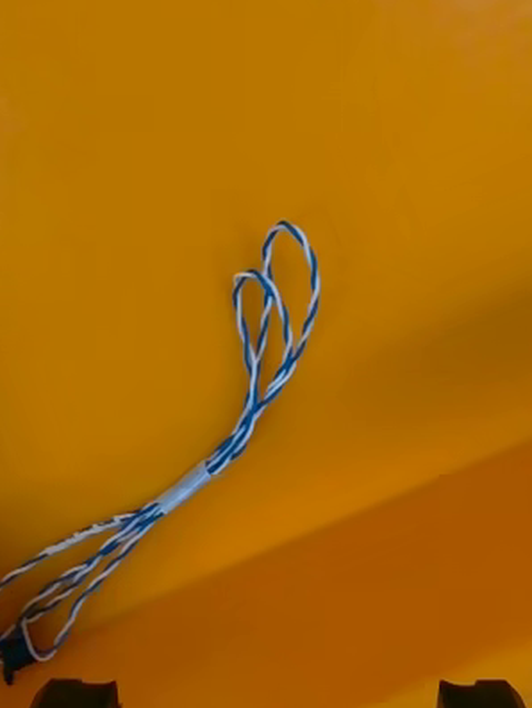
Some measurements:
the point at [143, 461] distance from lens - 8.1 inches
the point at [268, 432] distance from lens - 8.1 inches
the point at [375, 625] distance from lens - 7.2 inches
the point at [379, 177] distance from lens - 7.2 inches
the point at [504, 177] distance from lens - 7.3 inches
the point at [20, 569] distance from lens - 8.4 inches
